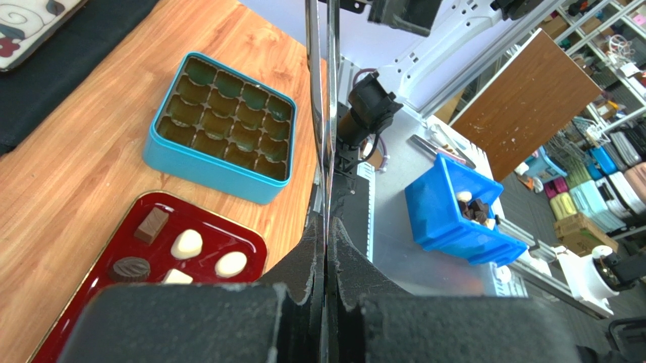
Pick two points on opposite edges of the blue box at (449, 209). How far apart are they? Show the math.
True size ≈ 25.3 cm
Endpoints: (405, 188), (526, 248)
Size in the image = √((526 - 405)² + (248 - 188)²) = 135 px
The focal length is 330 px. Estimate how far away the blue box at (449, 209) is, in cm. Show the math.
Distance = focal length · true size / size in the image = 330 · 25.3 / 135 = 61.8 cm
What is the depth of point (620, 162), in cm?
326.8
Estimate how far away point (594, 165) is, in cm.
344.8
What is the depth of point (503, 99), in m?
2.275
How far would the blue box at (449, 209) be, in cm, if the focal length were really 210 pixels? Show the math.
Distance = focal length · true size / size in the image = 210 · 25.3 / 135 = 39.4 cm
